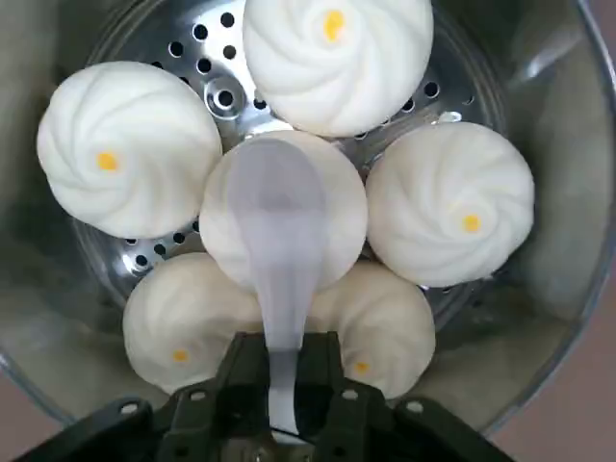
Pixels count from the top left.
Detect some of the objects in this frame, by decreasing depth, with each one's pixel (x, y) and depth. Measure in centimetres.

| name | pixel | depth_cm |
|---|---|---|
| white steamed bun | [383, 323] | 17.7 |
| white steamed bun | [181, 320] | 17.5 |
| white steamed bun | [346, 201] | 16.4 |
| white steamed bun | [449, 204] | 15.4 |
| white steamed bun | [127, 149] | 14.7 |
| large metal pot | [539, 73] | 14.1 |
| white steamed bun | [326, 67] | 13.7 |

